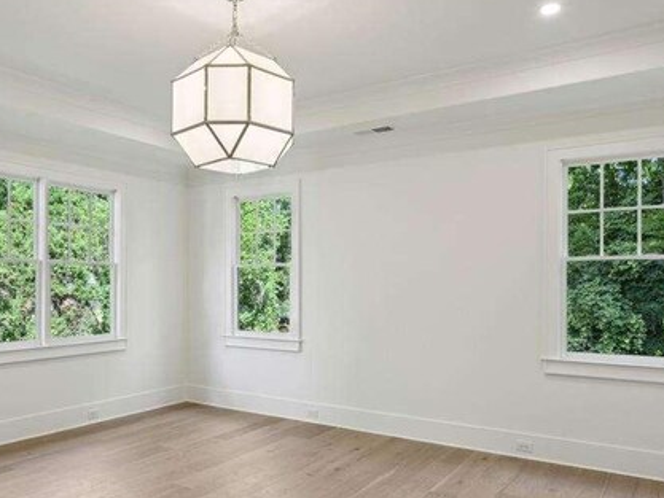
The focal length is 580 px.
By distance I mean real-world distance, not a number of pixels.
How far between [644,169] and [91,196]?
4.83 metres

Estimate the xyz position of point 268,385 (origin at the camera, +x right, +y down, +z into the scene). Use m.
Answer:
(-0.67, 1.44, 6.02)

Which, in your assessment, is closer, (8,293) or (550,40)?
(550,40)

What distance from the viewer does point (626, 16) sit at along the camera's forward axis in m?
3.68

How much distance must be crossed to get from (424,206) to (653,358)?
2089 mm

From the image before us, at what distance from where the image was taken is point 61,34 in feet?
11.9

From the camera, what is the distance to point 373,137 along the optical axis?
17.7 feet

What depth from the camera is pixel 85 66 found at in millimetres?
4153

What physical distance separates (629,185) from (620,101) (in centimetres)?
63

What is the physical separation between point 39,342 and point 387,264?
324 centimetres

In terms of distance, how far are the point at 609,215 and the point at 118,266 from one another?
4454mm

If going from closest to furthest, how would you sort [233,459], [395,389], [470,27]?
[470,27]
[233,459]
[395,389]

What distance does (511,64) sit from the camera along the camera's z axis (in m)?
4.30

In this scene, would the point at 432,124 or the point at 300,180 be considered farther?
the point at 300,180

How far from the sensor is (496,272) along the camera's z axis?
194 inches

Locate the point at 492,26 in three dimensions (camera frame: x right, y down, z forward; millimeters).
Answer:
(983, -1375, 3753)

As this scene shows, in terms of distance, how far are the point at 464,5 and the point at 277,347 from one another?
3.71 m

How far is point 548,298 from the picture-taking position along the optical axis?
15.4 feet

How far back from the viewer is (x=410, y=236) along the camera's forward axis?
5.31 m

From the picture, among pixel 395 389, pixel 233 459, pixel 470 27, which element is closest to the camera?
pixel 470 27

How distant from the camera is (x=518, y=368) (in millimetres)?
4801

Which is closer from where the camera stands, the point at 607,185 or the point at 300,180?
the point at 607,185

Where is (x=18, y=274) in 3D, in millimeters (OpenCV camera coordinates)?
(-2771, 224, 4914)
